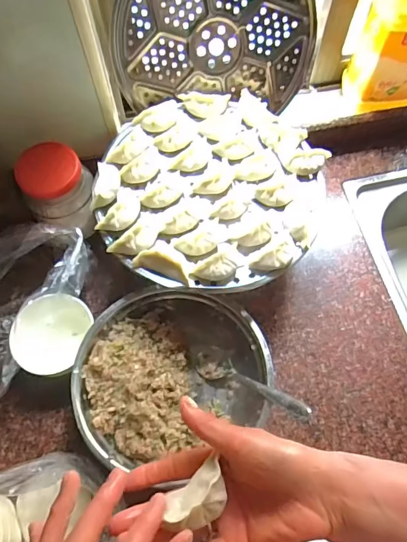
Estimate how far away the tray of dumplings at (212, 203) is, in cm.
56.3
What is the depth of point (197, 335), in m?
0.512
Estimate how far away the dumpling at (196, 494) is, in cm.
30.6
